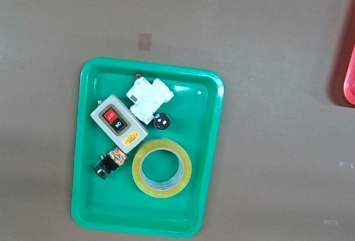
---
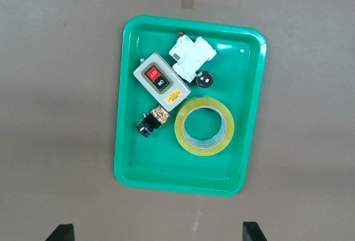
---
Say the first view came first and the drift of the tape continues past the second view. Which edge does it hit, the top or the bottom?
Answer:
the top
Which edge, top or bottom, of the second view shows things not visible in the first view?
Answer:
bottom
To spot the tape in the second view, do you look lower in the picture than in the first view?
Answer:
no
